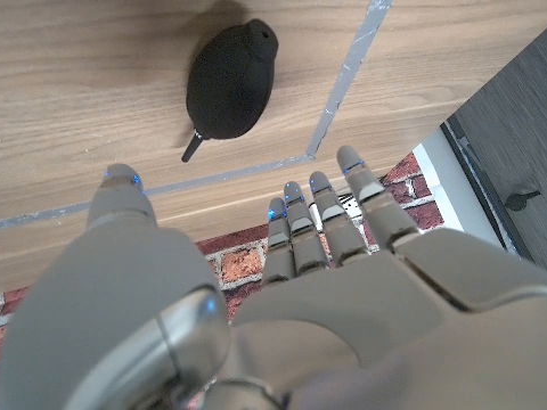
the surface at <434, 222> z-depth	629 mm
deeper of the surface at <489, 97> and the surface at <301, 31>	the surface at <489, 97>
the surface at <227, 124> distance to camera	176 mm
